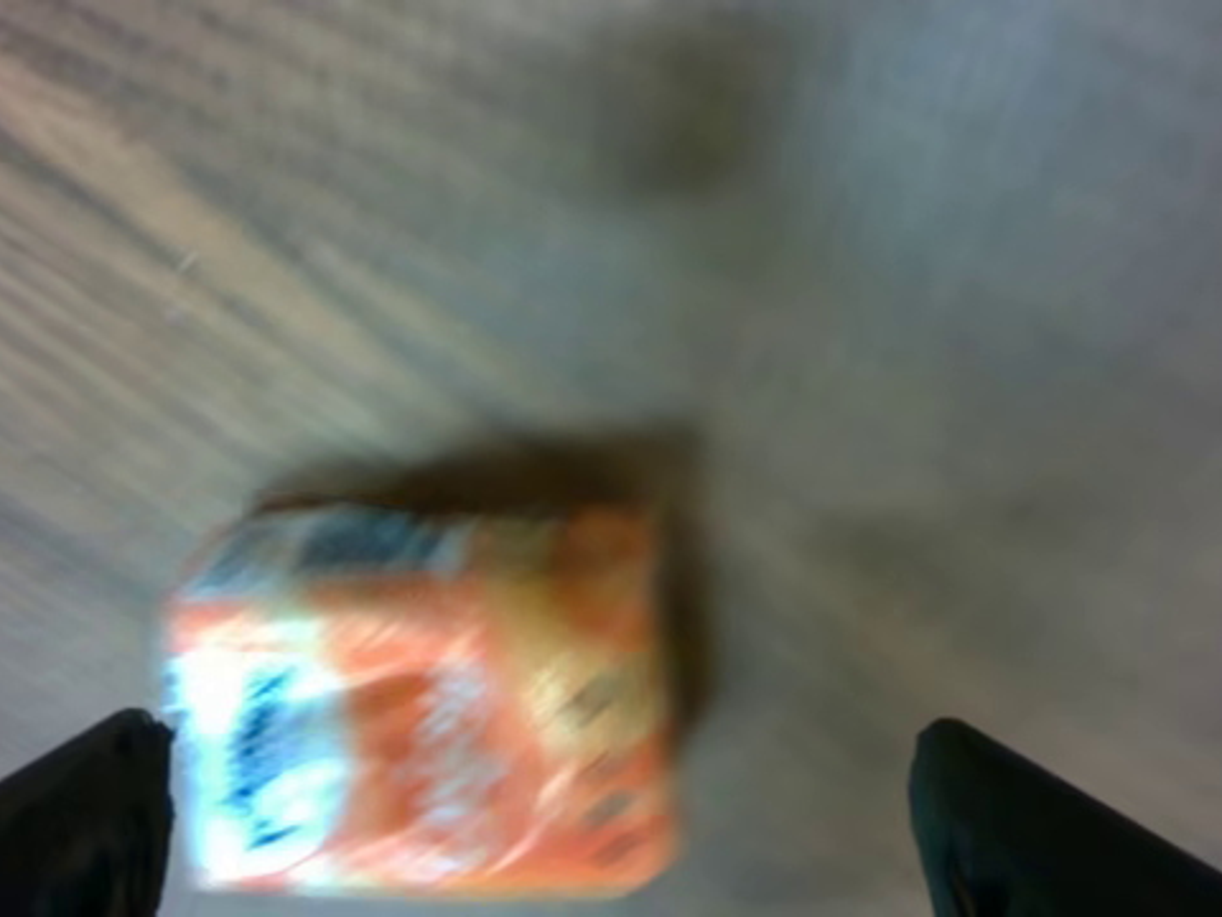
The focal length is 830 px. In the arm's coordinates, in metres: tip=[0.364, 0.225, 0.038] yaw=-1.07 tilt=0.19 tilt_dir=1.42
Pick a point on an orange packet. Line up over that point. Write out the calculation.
Orange packet: at (423, 699)
Spot straight below the gripper: (581, 669)
Error right in the image ≈ -0.021 m
Error up in the image ≈ -0.005 m
Image right, in the arm's axes = (cos(yaw), sin(yaw)) = (cos(-1.07), sin(-1.07)) = (0.480, -0.877)
Image up, in the arm's axes = (-sin(yaw), cos(yaw)) = (0.877, 0.480)
Move = error right × image right + error up × image up = -0.021 × (0.480, -0.877) + (-0.005) × (0.877, 0.480) = (-0.014, 0.016) m
Goal = tip + move = (0.364, 0.225) + (-0.014, 0.016) = (0.350, 0.241) m
Distance to move = √((-0.014)² + 0.016²) = 0.021 m
Lined up already (within 0.02 m)? 0.021 ≥ 0.02, so no
